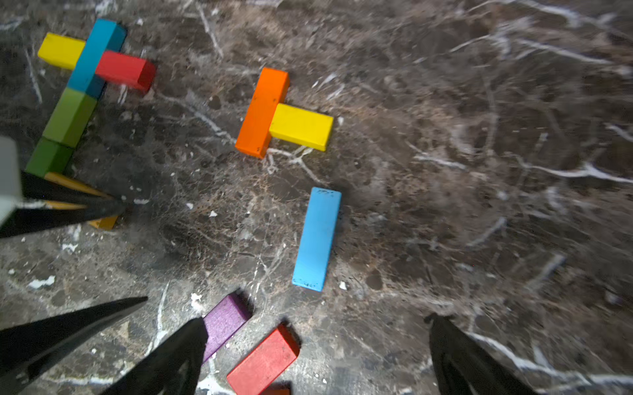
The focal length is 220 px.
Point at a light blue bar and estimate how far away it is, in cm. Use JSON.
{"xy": [317, 239], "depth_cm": 20.5}
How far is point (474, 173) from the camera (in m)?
0.21
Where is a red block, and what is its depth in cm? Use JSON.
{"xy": [264, 358], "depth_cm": 19.4}
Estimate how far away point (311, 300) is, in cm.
21.2
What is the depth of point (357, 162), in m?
0.23
